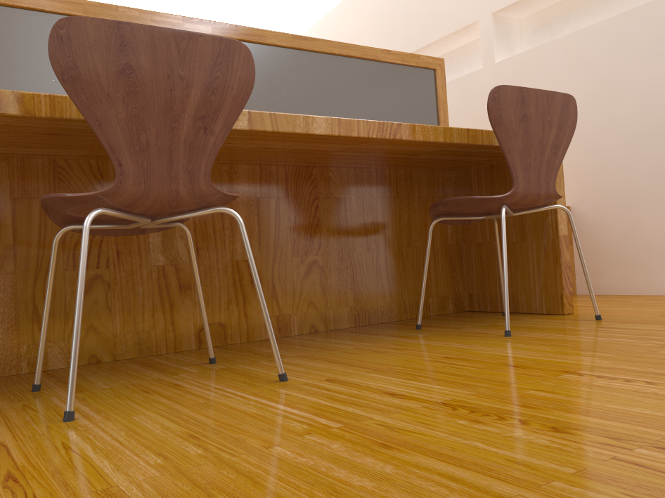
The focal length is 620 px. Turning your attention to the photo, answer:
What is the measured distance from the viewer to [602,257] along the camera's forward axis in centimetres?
281

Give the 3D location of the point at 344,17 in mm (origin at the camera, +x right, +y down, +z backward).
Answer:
(80, -1615, -4358)

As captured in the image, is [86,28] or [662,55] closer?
[86,28]

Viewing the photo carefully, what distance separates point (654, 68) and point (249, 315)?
1.95m

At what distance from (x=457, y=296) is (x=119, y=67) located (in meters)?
1.68

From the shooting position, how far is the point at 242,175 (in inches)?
77.2

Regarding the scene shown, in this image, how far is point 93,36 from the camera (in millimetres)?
1080

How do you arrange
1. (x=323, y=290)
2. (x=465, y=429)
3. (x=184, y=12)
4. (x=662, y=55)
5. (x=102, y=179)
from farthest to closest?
(x=184, y=12) > (x=662, y=55) > (x=323, y=290) > (x=102, y=179) > (x=465, y=429)

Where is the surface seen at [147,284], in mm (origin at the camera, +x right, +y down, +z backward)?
(-530, 101, -1774)

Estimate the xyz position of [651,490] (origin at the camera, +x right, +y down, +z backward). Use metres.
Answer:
(0.30, 0.22, -0.58)

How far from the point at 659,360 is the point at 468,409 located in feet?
1.67

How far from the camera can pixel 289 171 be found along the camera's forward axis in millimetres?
2055

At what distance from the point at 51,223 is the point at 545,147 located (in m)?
1.39

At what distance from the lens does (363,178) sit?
2.22 meters

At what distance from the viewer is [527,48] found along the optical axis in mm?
3362

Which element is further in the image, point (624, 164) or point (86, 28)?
point (624, 164)

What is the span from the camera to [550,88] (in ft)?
9.85

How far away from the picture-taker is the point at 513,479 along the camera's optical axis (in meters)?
0.63

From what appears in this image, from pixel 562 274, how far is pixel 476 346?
718 mm

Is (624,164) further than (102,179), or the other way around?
(624,164)

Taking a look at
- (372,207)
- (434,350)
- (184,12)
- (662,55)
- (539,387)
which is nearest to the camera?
(539,387)

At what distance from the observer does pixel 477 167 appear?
2388 millimetres

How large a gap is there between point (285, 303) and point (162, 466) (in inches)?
50.2
